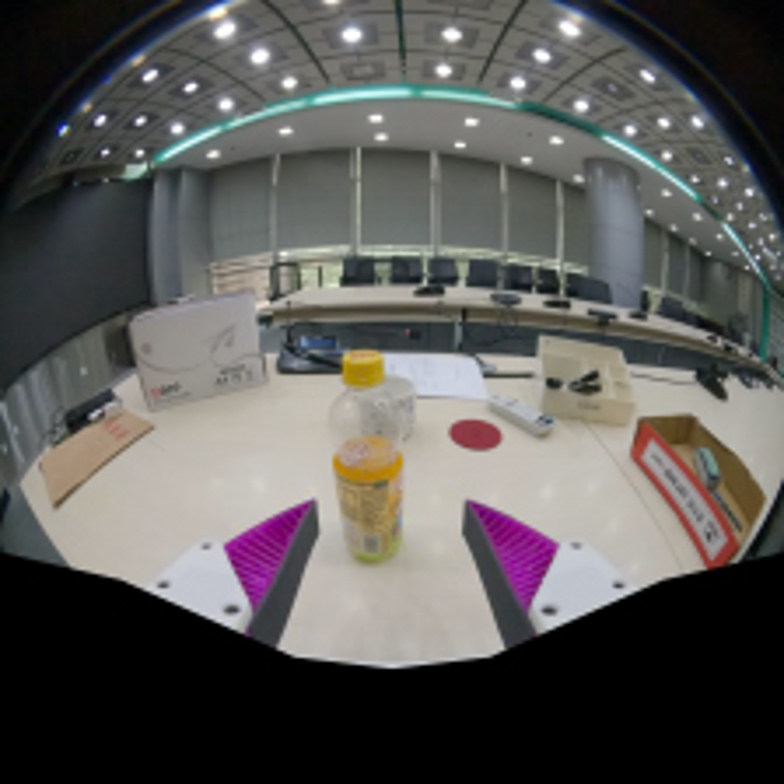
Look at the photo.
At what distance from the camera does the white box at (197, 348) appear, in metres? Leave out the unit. 0.565
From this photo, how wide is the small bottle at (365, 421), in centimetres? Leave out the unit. 5.2
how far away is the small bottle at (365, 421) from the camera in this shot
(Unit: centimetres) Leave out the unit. 21.7
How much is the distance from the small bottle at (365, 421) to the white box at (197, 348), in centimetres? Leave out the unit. 54.7
